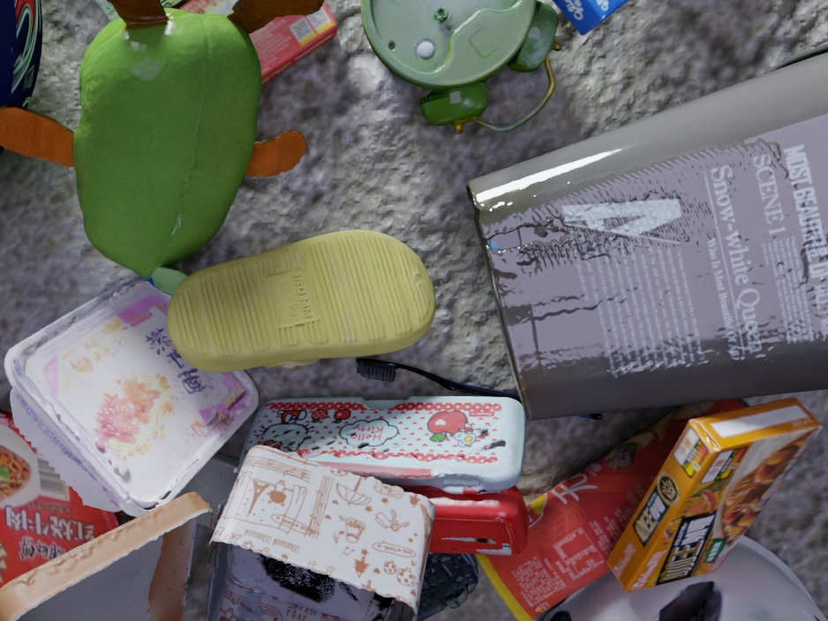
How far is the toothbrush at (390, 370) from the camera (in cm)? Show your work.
Opposite edges: (356, 371), (601, 414)
Actual size across the view ≈ 18.7 cm
Size in the image = √((601 - 356)² + (414 - 371)²) = 249 px
Focal length ≈ 810 px
Depth = focal length · actual size / size in the image = 810 · 18.7 / 249 = 60.8 cm
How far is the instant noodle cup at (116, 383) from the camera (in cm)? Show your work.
Opposite edges: (27, 337), (182, 490)
Actual size across the view ≈ 15.2 cm
Size in the image = √((182 - 27)² + (490 - 337)²) = 218 px
Depth = focal length · actual size / size in the image = 810 · 15.2 / 218 = 56.5 cm
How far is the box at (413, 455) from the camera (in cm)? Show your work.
Opposite edges: (242, 455), (523, 455)
Actual size across the view ≈ 20.2 cm
Size in the image = 523 - 242 = 281 px
Depth = focal length · actual size / size in the image = 810 · 20.2 / 281 = 58.2 cm
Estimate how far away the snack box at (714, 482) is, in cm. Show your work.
Opposite edges: (771, 402), (634, 591)
Actual size across the view ≈ 14.5 cm
Size in the image = √((771 - 634)² + (591 - 402)²) = 233 px
Depth = focal length · actual size / size in the image = 810 · 14.5 / 233 = 50.4 cm
